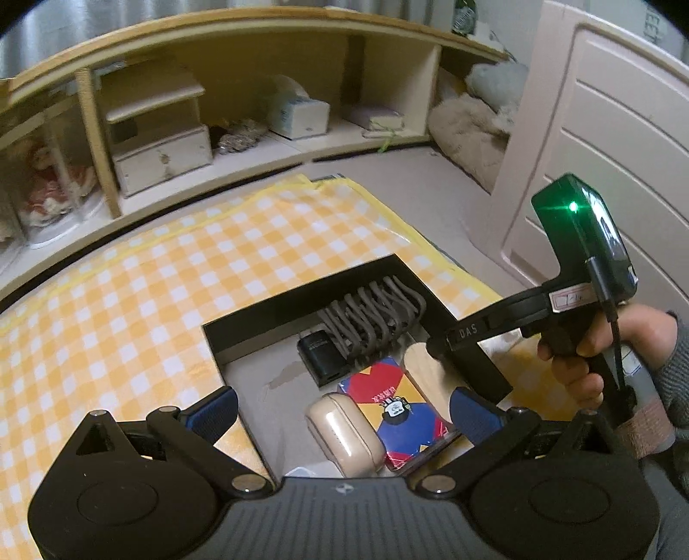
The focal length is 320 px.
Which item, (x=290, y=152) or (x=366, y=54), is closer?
(x=290, y=152)

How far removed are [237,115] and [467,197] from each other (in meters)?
0.549

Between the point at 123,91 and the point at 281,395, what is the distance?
52.8 cm

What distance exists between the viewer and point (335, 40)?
1.965 feet

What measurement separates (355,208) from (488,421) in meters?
0.390

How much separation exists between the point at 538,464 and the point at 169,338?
0.321m

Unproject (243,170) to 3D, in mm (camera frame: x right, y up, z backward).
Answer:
(-171, 246, -493)

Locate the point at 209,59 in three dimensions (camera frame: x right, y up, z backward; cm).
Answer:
(-28.3, 54.1, -47.7)

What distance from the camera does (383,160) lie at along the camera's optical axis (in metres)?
0.620

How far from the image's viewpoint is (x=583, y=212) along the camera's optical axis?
0.129m

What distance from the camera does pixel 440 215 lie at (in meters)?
0.521

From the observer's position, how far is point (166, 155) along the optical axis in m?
0.432

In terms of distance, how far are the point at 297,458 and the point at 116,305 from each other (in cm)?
25.8

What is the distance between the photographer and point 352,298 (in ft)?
0.986

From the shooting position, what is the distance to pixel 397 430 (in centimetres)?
25.3

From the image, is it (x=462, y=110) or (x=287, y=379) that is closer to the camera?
(x=287, y=379)

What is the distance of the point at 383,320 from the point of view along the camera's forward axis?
0.291 m

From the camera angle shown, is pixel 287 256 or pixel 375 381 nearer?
pixel 375 381

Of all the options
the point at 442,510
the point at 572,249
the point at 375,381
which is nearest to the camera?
the point at 442,510

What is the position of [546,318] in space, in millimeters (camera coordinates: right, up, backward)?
(122, -2, -165)

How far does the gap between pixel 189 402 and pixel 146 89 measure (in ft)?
1.572

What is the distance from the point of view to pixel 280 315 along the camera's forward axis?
0.283 metres

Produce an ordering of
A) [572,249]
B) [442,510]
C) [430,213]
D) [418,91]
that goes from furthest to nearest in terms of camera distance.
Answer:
[418,91] → [430,213] → [572,249] → [442,510]
